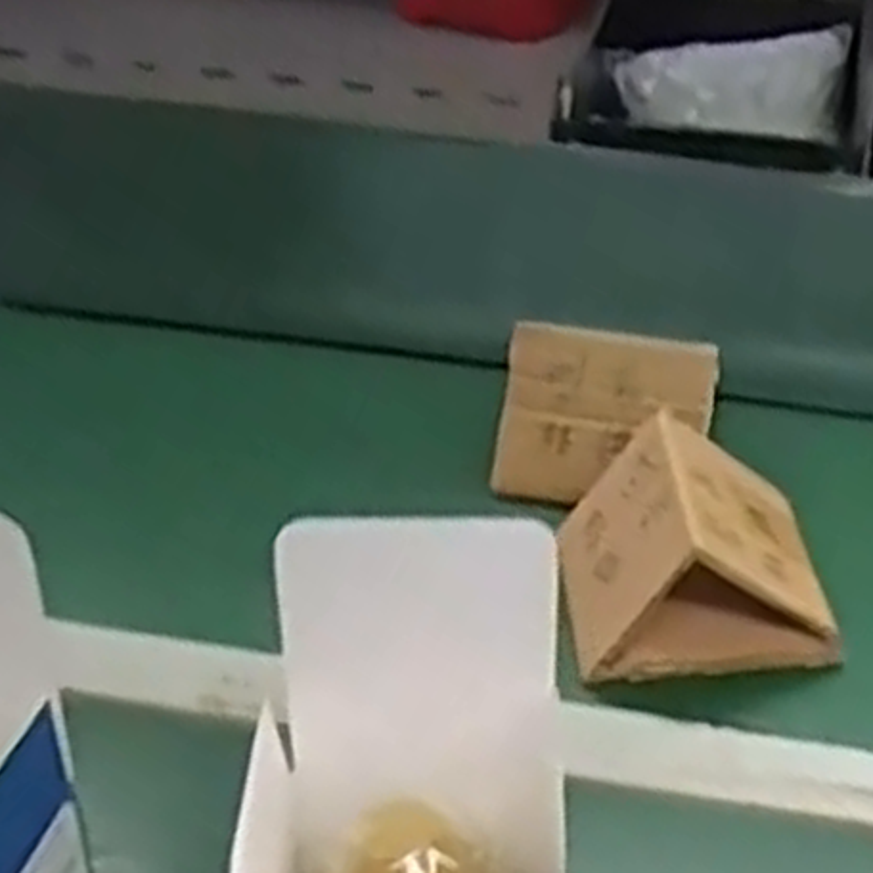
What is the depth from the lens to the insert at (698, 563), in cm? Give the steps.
Opposite edges: (561, 581), (820, 581)
True size across the line of sight ≈ 11.5 cm
Size in pixels = 820 - 561 = 259 px
Focal length ≈ 1510 px
Depth = focal length × true size / size in pixels = 1510 × 11.5 / 259 = 67.0 cm
